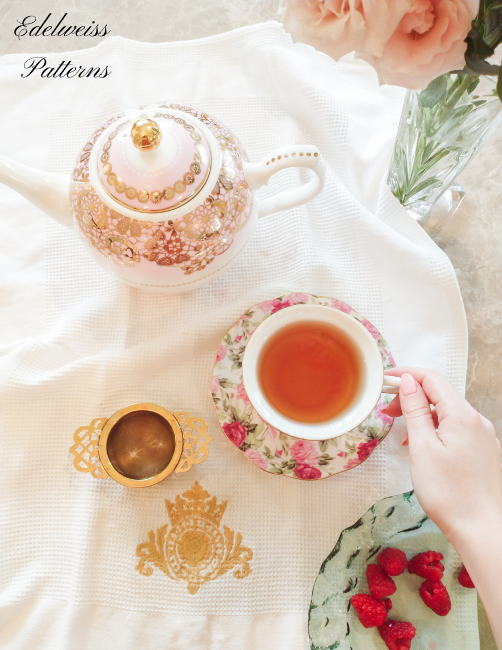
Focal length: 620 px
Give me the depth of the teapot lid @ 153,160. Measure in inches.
About 15.3 in
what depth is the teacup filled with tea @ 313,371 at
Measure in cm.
About 49.5 cm
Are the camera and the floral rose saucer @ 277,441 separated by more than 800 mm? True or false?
False
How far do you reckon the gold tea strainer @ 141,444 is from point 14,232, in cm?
About 21.5 cm
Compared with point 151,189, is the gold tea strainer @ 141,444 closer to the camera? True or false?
False
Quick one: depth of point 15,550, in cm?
About 47.3 cm
